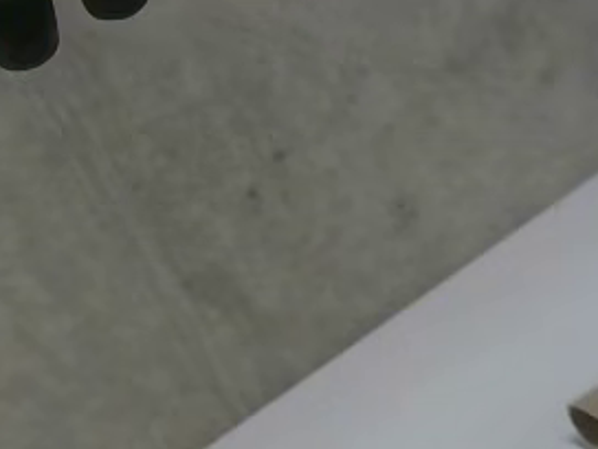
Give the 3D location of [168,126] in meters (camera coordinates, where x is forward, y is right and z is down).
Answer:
(0.685, -0.103, -0.076)

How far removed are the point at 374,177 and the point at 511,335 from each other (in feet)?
0.81

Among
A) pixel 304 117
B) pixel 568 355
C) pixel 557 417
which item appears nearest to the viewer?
pixel 557 417

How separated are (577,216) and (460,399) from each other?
0.979 feet

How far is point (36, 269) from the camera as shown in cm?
63.5

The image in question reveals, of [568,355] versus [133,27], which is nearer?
[568,355]

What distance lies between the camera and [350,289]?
733mm

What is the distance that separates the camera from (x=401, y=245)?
0.76m

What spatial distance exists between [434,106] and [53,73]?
327 mm

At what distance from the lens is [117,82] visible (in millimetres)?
673

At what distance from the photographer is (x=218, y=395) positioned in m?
0.68

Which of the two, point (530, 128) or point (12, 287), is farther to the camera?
point (530, 128)

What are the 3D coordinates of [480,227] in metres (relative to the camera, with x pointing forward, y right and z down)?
(0.788, 0.163, 0.004)

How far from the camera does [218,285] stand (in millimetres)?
689

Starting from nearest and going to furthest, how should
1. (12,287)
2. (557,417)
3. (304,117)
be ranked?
1. (557,417)
2. (12,287)
3. (304,117)

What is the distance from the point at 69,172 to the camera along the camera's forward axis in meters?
0.65

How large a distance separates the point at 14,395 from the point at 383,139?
1.214 feet

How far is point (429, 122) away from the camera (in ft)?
2.55

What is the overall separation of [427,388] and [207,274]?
8.81 inches

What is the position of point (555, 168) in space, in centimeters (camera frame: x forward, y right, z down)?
(82.6, 24.0, -5.1)

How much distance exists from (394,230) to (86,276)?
10.51 inches

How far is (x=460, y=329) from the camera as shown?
611mm

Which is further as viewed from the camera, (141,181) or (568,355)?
(141,181)
